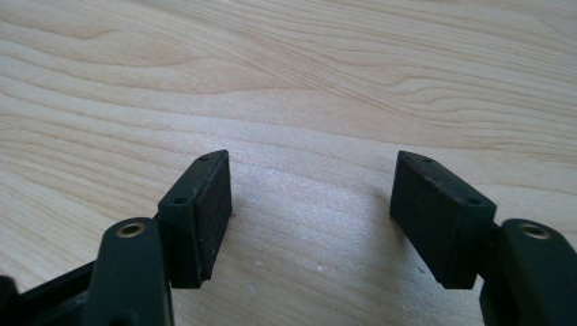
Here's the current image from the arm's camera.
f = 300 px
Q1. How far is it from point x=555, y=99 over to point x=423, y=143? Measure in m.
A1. 0.073 meters.

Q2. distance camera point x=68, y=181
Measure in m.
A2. 0.114 meters.

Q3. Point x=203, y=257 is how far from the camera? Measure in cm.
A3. 7.0 centimeters.

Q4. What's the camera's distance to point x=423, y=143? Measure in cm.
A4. 12.5 centimeters.

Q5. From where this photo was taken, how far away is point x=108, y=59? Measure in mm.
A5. 145 millimeters.

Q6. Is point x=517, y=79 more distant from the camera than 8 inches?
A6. No.

